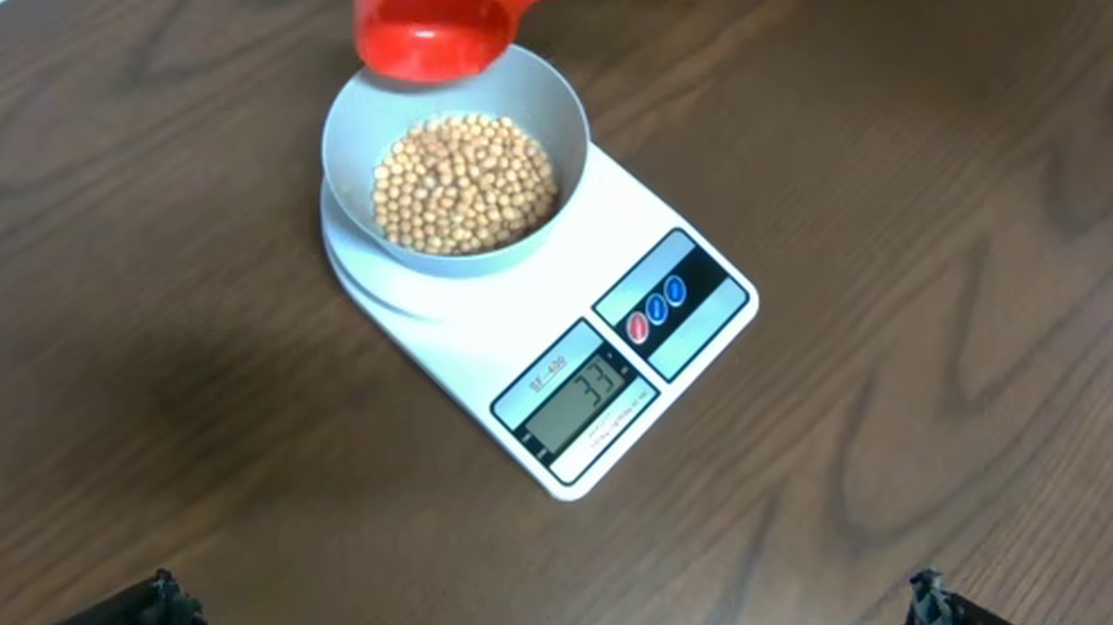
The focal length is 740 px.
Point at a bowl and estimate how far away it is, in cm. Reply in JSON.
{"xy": [522, 91], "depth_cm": 35.9}
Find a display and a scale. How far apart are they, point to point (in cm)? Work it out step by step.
Display: pixel (579, 402), depth ~ 36.0 cm
Scale: pixel (563, 341), depth ~ 36.6 cm
Difference across the image ~ 3.1 cm
Depth difference = 36.6 - 36.0 = 0.6 cm
Straight-line distance = sqrt(difference across the image**2 + depth difference**2) = sqrt(3.1**2 + 0.6**2) = 3.2 cm
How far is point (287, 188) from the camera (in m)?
0.412
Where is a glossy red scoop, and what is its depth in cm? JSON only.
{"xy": [439, 12], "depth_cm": 29.1}
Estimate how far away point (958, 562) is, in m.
0.360
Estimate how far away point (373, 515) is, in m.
0.356
